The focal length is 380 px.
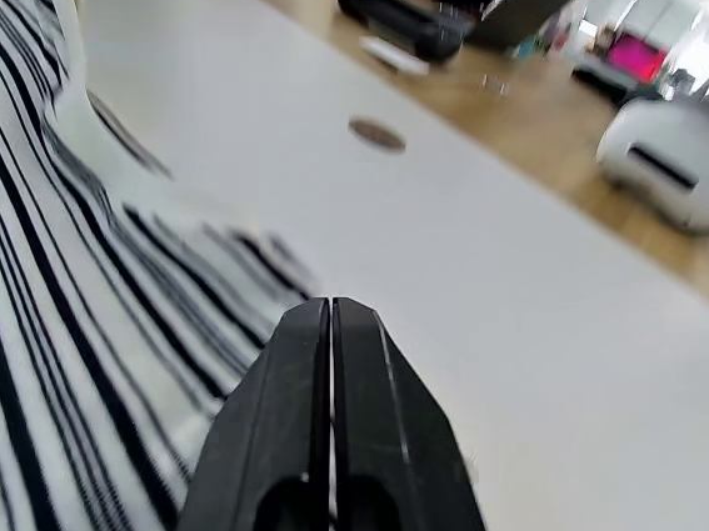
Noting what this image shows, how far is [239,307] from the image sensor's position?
0.143 meters

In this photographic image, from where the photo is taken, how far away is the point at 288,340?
2.89 inches

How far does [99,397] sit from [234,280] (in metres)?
0.063

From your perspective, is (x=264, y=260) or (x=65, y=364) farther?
(x=264, y=260)

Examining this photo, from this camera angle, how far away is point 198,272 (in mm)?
148

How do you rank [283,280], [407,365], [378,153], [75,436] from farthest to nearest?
[378,153] > [283,280] > [75,436] > [407,365]

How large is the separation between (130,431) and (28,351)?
39mm

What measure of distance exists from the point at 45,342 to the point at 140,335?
25mm

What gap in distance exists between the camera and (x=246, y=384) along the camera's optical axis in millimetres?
64

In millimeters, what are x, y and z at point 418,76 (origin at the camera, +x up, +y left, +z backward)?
(249, -84, -520)

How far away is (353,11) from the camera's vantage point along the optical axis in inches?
25.27

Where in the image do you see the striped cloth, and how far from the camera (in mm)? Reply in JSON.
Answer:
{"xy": [40, 339], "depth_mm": 108}

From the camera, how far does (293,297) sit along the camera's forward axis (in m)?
0.157

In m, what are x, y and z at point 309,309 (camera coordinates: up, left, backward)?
(-0.010, 0.010, -0.087)

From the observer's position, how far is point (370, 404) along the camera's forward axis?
0.061m

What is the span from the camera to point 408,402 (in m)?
0.062
